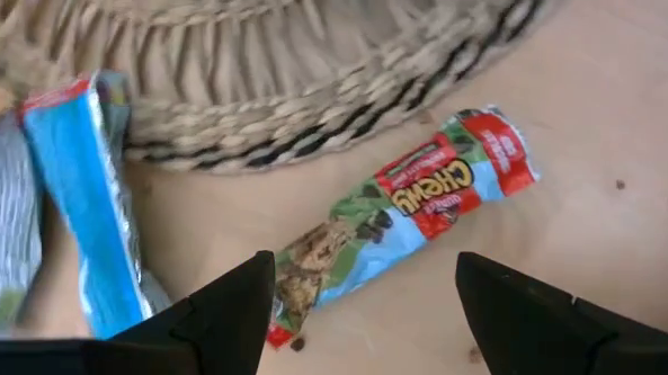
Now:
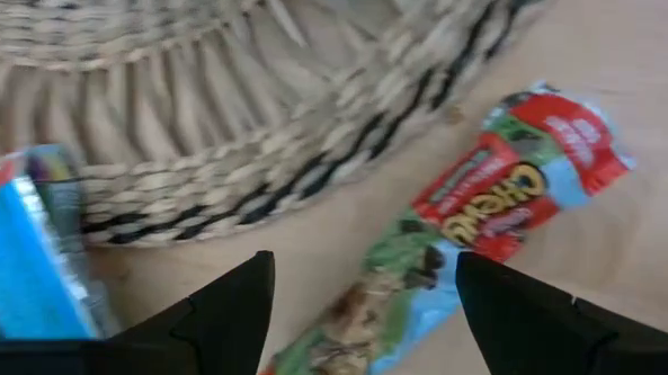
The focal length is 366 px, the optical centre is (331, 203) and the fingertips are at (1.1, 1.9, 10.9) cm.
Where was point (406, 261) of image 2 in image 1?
[361, 217]
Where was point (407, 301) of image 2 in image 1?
[358, 248]
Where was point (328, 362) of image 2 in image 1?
[287, 280]
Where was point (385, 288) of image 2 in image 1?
[342, 233]
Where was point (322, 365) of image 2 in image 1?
[282, 282]
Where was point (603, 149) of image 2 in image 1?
[517, 161]
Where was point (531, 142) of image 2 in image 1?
[467, 145]
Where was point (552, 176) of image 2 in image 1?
[478, 173]
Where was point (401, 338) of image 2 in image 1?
[347, 277]
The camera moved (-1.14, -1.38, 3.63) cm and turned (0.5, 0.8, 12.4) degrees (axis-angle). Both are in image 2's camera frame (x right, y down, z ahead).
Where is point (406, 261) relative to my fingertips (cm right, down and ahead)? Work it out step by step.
Same point in image 1: (361, 217)
Lens distortion: small
With the camera's turn undone = (361, 217) rotated by (-0.5, -0.8, -12.4) degrees = (359, 214)
Shift in x = 359 - 406 = -47 px
Pixels from centre = 359 - 331 = 28 px
Depth = (focal length · move right - pixels from centre · move ahead) / shift = (366 · (-1.14) - 28 · 3.63) / (-47) = (-417.24 - 101.64) / (-47) = -518.88 / (-47) = 11.0 cm
Right of the camera = (x - centre x) · depth / focal length = (406 - 331) · 11.0 / 366 = 2.3 cm
Down from the camera = (y - centre y) · depth / focal length = (261 - 203) · 11.0 / 366 = 1.7 cm
From the fingertips = (right, down, depth) - fingertips = (2.3, 1.7, 11.0) - (1.1, 1.9, 10.9) = (1.2, -0.2, 0.1) cm
If I closed now, would that point be between the fingertips? yes
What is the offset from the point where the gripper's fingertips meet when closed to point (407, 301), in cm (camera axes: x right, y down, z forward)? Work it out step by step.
Same point in image 1: (358, 248)
Lens distortion: small
With the camera's turn undone = (358, 248) rotated by (-0.5, -0.8, -12.4) degrees = (362, 245)
Shift in y = 245 - 301 = -56 px
Pixels from centre = 245 - 203 = 42 px
Depth = (focal length · move down - pixels from centre · move ahead) / shift = (366 · (-1.38) - 42 · 3.63) / (-56) = (-505.08 - 152.46) / (-56) = -657.54 / (-56) = 11.7 cm
Right of the camera = (x - centre x) · depth / focal length = (407 - 331) · 11.7 / 366 = 2.4 cm
Down from the camera = (y - centre y) · depth / focal length = (301 - 203) · 11.7 / 366 = 3.1 cm
From the fingertips = (right, down, depth) - fingertips = (2.4, 3.1, 11.7) - (1.1, 1.9, 10.9) = (1.3, 1.2, 0.8) cm
If I closed now, would that point be between the fingertips? maybe
